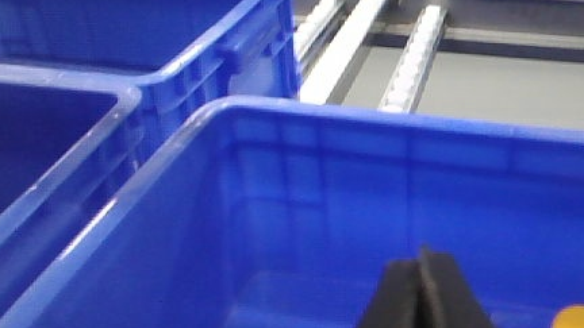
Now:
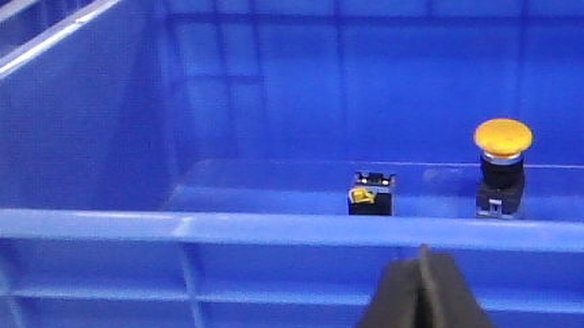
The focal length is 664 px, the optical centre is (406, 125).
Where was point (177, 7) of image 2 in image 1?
[242, 134]
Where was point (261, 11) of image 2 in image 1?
[328, 147]
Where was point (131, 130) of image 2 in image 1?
[187, 278]
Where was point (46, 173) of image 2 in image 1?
out of view
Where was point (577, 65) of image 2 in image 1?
out of view
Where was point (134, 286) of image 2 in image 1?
out of view
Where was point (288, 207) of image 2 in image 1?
out of view
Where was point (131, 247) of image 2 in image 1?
out of view
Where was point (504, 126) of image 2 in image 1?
out of view
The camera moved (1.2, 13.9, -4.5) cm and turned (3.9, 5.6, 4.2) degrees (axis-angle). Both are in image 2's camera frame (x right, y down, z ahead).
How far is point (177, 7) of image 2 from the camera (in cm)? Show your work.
Match in image 1: (242, 134)
Lens distortion: small
With the camera's turn undone = (242, 134) rotated by (-3.9, -5.6, -4.2) degrees = (173, 195)
Parallax in y = 195 − 7 = 188 px
Pixels from centre = 195 − 125 = 70 px
Depth = (focal length × move down − pixels from centre × move ahead) ÷ parallax = (664 × 13.9 − 70 × (-4.5)) ÷ 188 = (9229.6 − (-315)) ÷ 188 = 9544.6 ÷ 188 = 50.8 cm
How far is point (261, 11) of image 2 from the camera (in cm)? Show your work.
Match in image 1: (328, 147)
Lens distortion: small
With the camera's turn undone = (328, 147) rotated by (-3.9, -5.6, -4.2) degrees = (264, 201)
Parallax in y = 201 − 11 = 190 px
Pixels from centre = 201 − 125 = 76 px
Depth = (focal length × move down − pixels from centre × move ahead) ÷ parallax = (664 × 13.9 − 76 × (-4.5)) ÷ 190 = (9229.6 − (-342)) ÷ 190 = 9571.6 ÷ 190 = 50.4 cm
